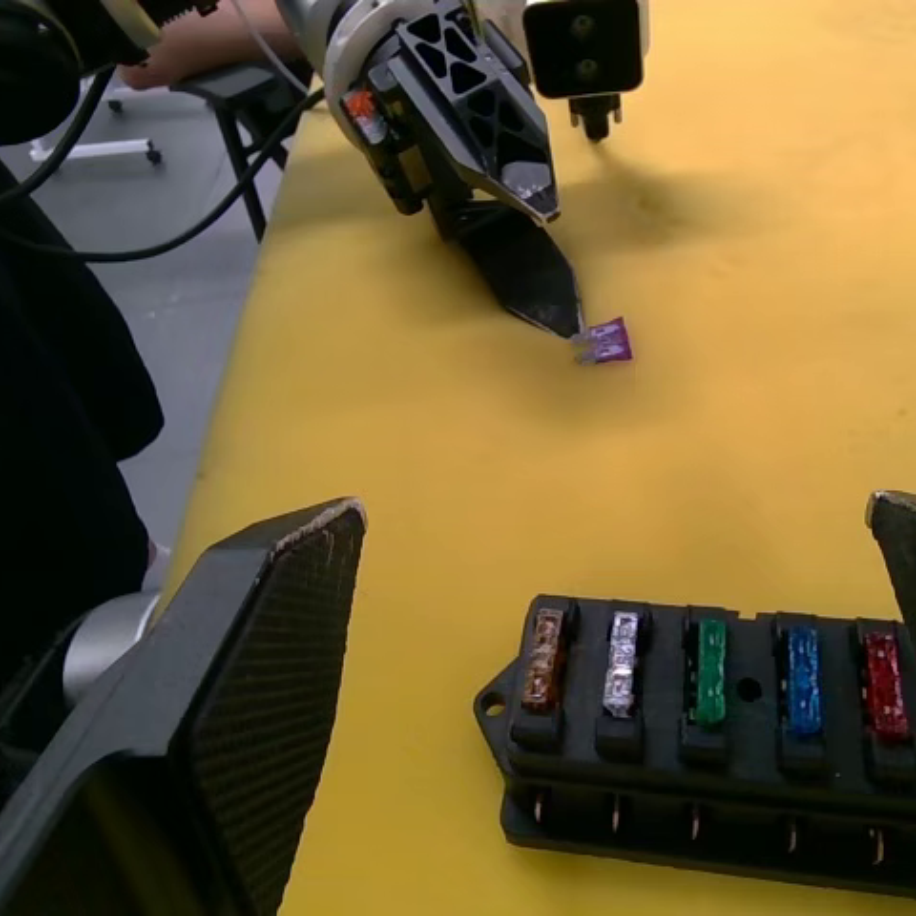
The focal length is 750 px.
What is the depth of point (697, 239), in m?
0.292
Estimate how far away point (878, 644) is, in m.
0.146
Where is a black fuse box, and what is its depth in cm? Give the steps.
Position in the image: (743, 749)
Edges: (730, 870), (765, 613)
Size in pixels = sqrt((765 - 730)**2 + (870 - 613)**2) = 259 px
Physical size ~ 5.1 cm
Distance from the camera = focal length * physical size / size in pixels = 750 * 5.1 / 259 = 14.8 cm
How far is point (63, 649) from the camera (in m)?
0.337
